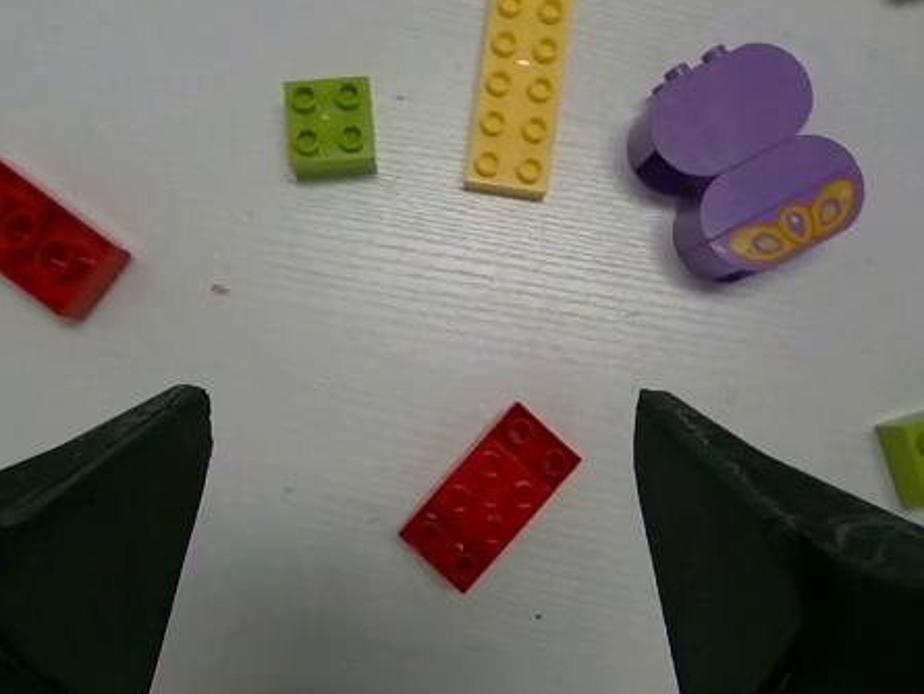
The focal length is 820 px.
<question>Do you need to move left to be aligned with the red brick seen at [491, 495]?</question>
<answer>nope</answer>
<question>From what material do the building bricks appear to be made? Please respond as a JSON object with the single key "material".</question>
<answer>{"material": "plastic"}</answer>
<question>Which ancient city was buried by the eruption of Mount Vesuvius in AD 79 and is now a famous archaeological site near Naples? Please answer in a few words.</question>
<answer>Pompeii</answer>
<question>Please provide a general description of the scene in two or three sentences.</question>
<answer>Several toy building bricks in red, green, yellow and purple are scattered across a pale surface. One of the purple pieces bears a butterfly-like design. Two dark gripper fingers extend into view from the lower left and lower right.</answer>
<question>For alignment with the long yellow brick seen at [522, 71], would you move the gripper left or right? Reply in plain English.</question>
<answer>Right!</answer>
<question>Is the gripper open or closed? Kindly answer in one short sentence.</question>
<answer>The gripper is open.</answer>
